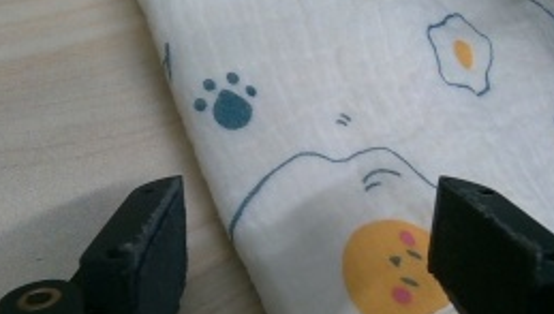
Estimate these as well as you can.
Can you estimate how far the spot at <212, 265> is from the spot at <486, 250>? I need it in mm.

65

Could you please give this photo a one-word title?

Fabric

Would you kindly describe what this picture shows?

A white cloth printed with a paw print, a fried egg and a smiling orange-yellow face lies on a light wood-grain surface, with two black gripper fingers at the lower edges of the view.

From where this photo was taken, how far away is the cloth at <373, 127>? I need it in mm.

134

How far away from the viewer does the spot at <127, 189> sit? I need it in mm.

117

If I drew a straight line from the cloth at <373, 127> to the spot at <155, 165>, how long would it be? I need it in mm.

62

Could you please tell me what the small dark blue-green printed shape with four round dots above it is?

A paw print

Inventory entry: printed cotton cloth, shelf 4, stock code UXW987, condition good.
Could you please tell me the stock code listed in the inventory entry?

The stock code listed is UXW987.

